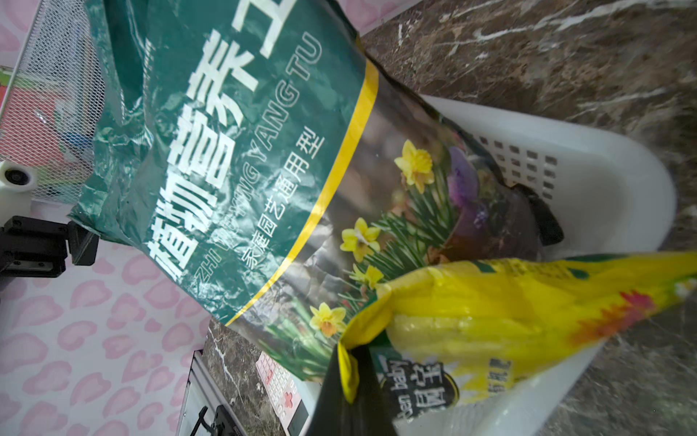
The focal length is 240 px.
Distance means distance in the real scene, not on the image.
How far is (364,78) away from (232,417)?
0.608m

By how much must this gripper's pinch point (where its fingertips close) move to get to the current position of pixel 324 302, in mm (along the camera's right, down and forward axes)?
(-14, -3, 56)

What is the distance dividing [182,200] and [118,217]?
3.71 inches

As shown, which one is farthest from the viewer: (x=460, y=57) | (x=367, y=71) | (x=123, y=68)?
(x=460, y=57)

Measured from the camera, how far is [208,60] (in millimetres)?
116

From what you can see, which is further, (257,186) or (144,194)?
(144,194)

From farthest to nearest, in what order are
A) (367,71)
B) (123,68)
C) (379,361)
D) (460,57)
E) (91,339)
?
(91,339)
(460,57)
(123,68)
(367,71)
(379,361)

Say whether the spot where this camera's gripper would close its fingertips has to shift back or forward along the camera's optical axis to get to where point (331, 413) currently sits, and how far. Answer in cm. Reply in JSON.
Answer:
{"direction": "back", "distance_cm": 3.4}

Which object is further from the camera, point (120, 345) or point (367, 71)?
point (120, 345)

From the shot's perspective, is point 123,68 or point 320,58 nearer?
point 320,58

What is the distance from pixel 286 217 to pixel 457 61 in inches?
11.93

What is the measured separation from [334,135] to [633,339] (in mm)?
240

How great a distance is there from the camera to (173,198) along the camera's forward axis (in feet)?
0.478

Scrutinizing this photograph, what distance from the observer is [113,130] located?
0.197 metres

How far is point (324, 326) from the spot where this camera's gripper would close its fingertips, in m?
0.064

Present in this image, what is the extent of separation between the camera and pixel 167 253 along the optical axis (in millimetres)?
163

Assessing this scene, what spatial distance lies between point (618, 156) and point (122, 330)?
843 mm

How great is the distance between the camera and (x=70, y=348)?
1.709 ft

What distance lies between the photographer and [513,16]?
0.269m

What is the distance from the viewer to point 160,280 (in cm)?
60.5

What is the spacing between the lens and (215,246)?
5.95 inches

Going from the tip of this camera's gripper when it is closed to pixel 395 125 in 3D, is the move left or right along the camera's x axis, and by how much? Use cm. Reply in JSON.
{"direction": "right", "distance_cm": 2.5}

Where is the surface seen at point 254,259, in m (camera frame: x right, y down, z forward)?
(-0.056, 0.023, 0.149)

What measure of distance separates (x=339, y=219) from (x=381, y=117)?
0.053 m

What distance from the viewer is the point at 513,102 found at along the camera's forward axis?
0.823 ft

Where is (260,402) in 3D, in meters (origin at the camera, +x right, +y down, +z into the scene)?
(-0.151, 0.302, 0.432)

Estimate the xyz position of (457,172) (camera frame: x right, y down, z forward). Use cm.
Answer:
(6.3, -2.4, 13.7)
